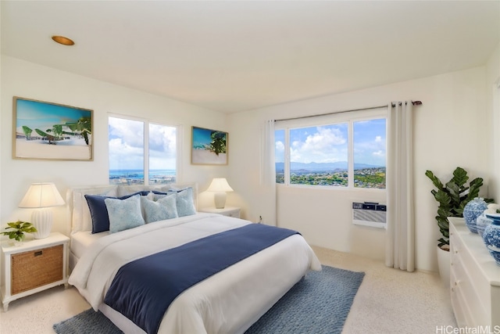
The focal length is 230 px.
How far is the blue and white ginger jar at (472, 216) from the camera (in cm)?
186.4
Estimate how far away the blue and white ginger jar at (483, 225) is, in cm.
165.9
